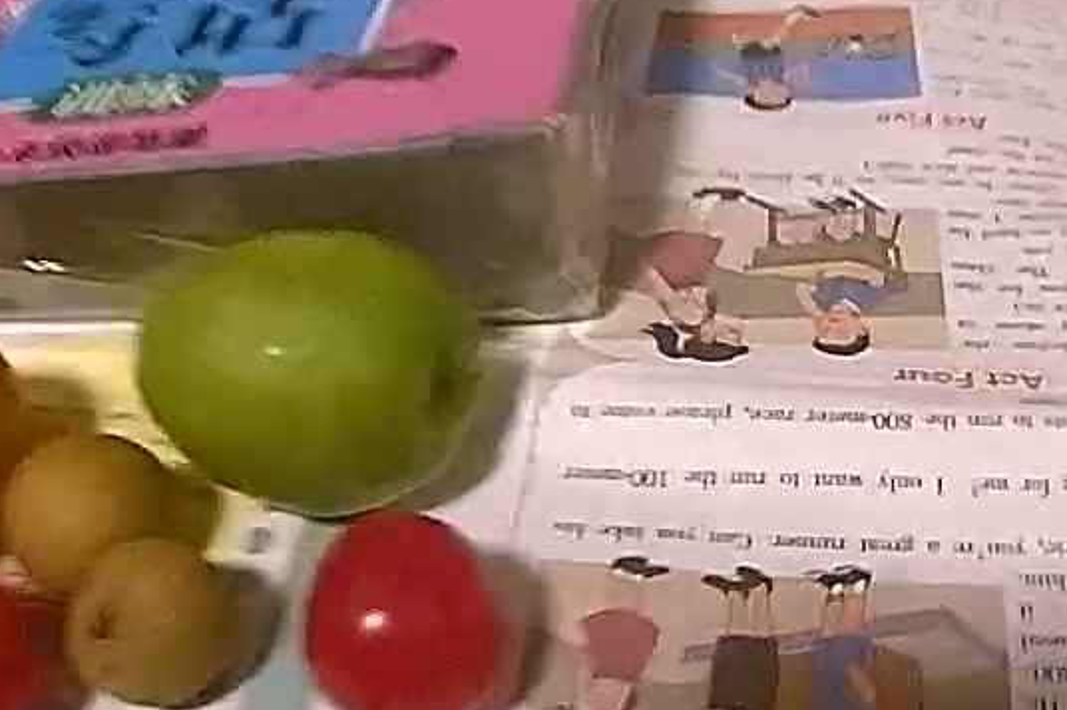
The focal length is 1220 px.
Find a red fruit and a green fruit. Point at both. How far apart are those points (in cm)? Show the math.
Red fruit: at (405, 625), depth ≈ 14.6 cm
Green fruit: at (305, 364), depth ≈ 16.4 cm
Gap in the image plane ≈ 3.7 cm
Depth gap = 16.4 − 14.6 = 1.8 cm
Straight-line distance = √(gap in the image plane² + depth gap²) = √(3.7² + 1.8²) = 4.1 cm
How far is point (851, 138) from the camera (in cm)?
24.4
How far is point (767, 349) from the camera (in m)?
0.20
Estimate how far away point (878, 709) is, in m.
0.16
